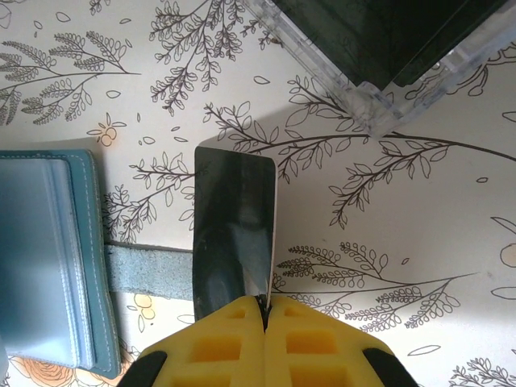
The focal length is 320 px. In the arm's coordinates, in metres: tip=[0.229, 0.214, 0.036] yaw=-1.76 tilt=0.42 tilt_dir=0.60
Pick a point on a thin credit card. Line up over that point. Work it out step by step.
Thin credit card: at (235, 183)
Where the gripper would land: (284, 278)
Offset right in the picture ≈ -0.012 m
Offset up in the picture ≈ 0.037 m
Picture right, in the arm's axes = (cos(yaw), sin(yaw)) = (cos(-1.76), sin(-1.76)) = (-0.188, -0.982)
Picture up, in the arm's axes = (-sin(yaw), cos(yaw)) = (0.982, -0.188)
Move = offset right × picture right + offset up × picture up = -0.012 × (-0.188, -0.982) + 0.037 × (0.982, -0.188) = (0.039, 0.005) m
New position = tip + move = (0.229, 0.214) + (0.039, 0.005) = (0.268, 0.219) m
Length of the move = √(0.039² + 0.005²) = 0.039 m
Lined up before moving (within 0.02 m)? 0.039 ≥ 0.02, so no
